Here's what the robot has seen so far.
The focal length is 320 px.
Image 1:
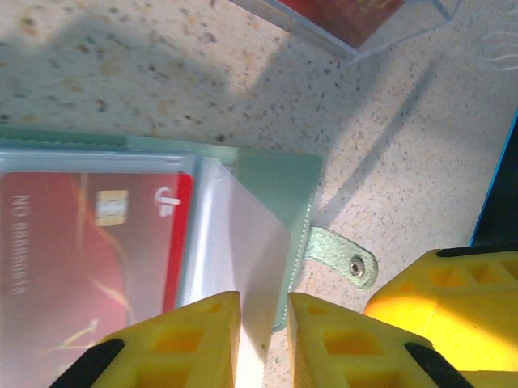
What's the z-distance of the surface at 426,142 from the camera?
27.5 centimeters.
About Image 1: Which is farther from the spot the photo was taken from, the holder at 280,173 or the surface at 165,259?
The holder at 280,173.
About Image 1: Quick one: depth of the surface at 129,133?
10.3 centimeters.
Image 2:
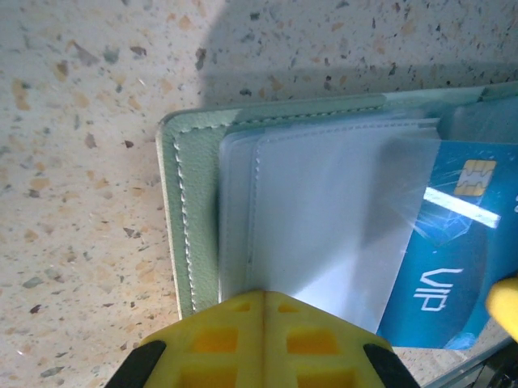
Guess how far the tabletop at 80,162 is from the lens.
6.2 centimeters.
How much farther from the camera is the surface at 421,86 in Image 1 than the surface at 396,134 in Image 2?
14.7 centimeters.
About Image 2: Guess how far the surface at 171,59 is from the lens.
6.3 centimeters.
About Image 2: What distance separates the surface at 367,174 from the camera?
9.2 centimeters.
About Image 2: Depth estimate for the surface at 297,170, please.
7.9 centimeters.
